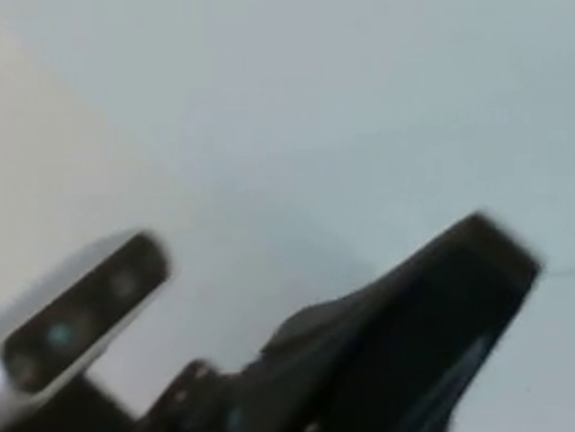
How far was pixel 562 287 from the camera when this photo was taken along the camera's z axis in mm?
1023

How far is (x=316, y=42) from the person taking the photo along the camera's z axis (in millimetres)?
922

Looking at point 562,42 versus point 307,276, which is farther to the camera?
point 307,276

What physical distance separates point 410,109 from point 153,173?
438mm

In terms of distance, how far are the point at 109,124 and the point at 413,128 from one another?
0.431 meters

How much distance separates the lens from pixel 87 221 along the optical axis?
49.59 inches

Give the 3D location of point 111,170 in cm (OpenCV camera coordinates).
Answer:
(-16.7, -4.3, 128.3)

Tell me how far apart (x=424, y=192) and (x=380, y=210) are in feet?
0.280

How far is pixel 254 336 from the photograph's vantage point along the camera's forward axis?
1305 mm

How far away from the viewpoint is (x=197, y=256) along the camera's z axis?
51.03 inches

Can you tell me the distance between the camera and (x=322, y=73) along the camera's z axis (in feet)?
3.135

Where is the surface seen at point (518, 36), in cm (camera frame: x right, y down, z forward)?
(13.4, -10.4, 76.5)

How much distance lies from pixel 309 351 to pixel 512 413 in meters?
0.687

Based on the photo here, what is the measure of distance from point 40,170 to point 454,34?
1.832ft

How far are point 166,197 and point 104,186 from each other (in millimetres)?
61

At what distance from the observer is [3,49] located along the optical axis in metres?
1.259

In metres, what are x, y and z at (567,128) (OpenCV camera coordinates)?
(0.175, -0.054, 0.823)

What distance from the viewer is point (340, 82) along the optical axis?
3.115 ft

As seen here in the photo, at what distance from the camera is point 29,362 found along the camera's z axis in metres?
0.380
